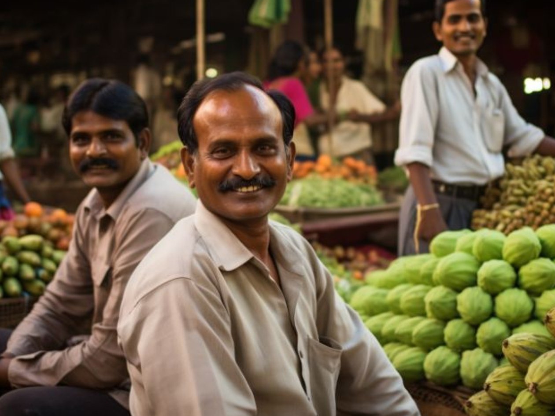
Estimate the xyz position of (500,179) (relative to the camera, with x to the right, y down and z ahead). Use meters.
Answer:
(1.15, -0.15, 4.35)

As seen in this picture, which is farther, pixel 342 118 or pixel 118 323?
pixel 342 118

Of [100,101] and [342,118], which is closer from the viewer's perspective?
[100,101]

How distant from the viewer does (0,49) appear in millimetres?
15726

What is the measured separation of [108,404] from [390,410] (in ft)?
3.23

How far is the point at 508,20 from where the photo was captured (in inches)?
488

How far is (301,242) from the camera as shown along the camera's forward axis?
2.37 m

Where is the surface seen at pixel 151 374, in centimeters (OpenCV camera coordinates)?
(-28, 37, 186)

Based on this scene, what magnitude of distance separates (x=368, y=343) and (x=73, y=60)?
13799mm

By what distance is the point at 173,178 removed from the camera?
3200mm

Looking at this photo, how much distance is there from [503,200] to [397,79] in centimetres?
661

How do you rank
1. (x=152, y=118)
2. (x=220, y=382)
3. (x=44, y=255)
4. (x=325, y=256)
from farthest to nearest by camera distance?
(x=152, y=118), (x=325, y=256), (x=44, y=255), (x=220, y=382)

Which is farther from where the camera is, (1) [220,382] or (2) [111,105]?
(2) [111,105]

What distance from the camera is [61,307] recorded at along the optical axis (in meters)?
3.37

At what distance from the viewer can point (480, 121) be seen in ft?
14.4

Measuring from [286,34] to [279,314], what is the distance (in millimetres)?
8299

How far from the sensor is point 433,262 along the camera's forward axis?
3.24 m

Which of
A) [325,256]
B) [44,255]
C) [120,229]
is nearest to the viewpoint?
[120,229]

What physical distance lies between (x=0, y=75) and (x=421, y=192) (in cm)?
1335

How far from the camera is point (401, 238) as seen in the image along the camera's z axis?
14.7ft

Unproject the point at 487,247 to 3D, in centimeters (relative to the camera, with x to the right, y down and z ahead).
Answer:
(76, 14, 303)

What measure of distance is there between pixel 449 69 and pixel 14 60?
43.9 ft

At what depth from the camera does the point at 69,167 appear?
14.1m
